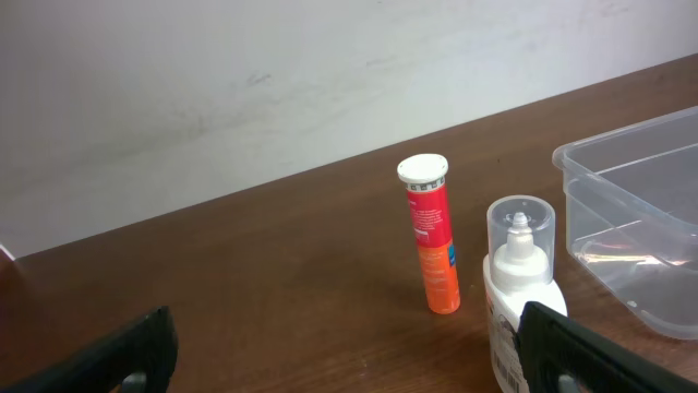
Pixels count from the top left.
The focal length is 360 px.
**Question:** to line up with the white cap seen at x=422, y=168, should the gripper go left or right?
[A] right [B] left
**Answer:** A

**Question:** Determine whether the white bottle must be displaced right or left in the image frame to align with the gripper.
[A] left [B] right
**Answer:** A

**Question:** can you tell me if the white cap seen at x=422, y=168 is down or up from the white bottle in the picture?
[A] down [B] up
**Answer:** B

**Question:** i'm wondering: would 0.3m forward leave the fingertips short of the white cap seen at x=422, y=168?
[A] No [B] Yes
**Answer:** A

